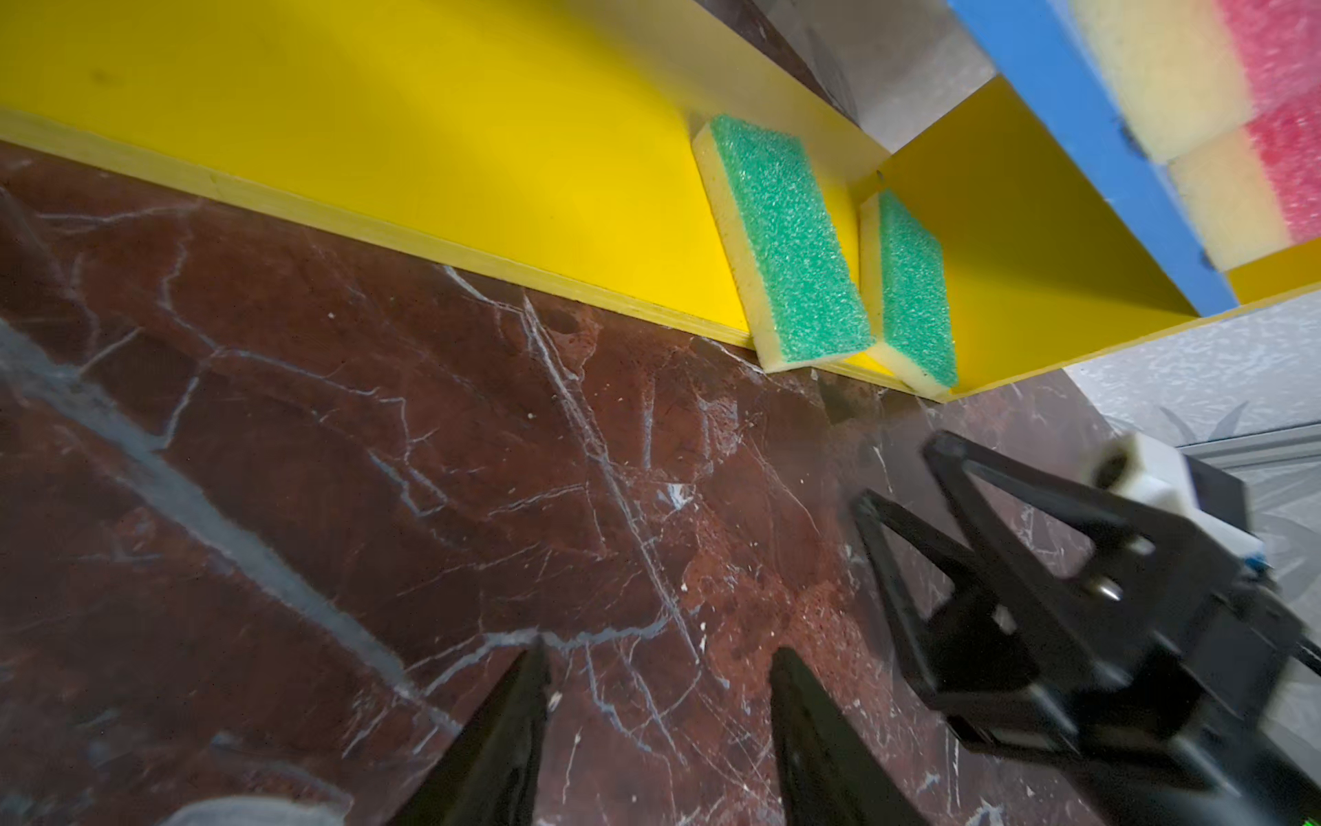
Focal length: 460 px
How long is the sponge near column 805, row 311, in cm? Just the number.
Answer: 12.1
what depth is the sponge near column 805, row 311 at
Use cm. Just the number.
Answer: 21.8
